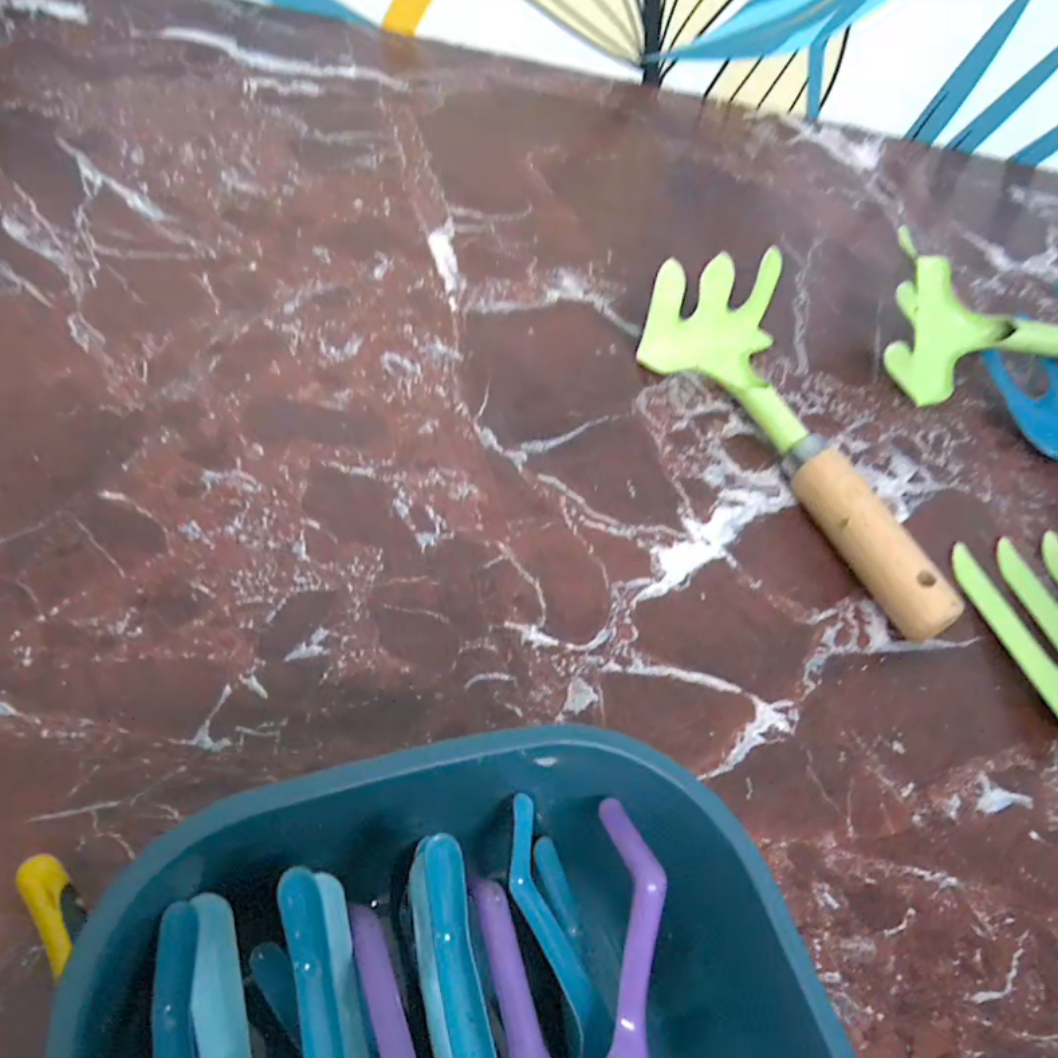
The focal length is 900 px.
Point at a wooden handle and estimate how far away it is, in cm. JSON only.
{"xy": [833, 492], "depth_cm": 36.3}
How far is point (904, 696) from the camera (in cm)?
34.7
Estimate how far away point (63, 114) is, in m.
0.380
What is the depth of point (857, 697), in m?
0.341
